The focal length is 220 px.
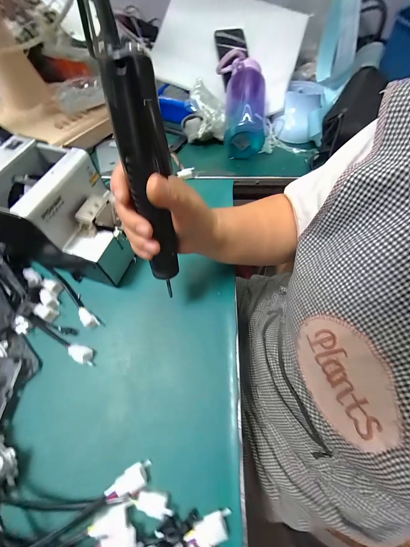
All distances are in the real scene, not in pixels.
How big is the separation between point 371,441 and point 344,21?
2.816 ft

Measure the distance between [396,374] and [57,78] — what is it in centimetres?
91.9

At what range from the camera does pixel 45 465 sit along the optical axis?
25.4 cm

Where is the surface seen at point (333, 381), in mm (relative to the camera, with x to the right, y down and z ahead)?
(133, 111, 229)

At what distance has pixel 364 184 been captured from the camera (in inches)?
8.31

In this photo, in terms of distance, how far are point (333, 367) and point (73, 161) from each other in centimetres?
39.1

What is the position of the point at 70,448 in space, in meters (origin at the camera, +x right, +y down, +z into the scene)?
(-0.158, 0.207, 0.261)

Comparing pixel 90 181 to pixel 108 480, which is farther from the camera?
pixel 90 181

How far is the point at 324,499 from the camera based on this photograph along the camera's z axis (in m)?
0.322

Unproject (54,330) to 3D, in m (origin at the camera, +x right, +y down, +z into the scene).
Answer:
(-0.218, 0.083, 0.321)

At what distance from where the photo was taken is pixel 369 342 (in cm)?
20.8

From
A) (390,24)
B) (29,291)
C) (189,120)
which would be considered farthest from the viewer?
(390,24)

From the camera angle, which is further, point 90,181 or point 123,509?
point 90,181

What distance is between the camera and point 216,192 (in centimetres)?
50.8

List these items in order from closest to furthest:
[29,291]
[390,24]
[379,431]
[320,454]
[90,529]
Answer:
1. [379,431]
2. [90,529]
3. [320,454]
4. [29,291]
5. [390,24]

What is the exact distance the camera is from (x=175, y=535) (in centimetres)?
22.2

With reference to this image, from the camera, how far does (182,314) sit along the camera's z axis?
13.39 inches

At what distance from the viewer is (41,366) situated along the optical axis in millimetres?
304

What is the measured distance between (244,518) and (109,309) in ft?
0.972

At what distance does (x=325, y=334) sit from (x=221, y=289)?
0.518 ft

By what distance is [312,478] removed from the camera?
324 mm

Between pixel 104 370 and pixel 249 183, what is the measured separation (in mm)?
455
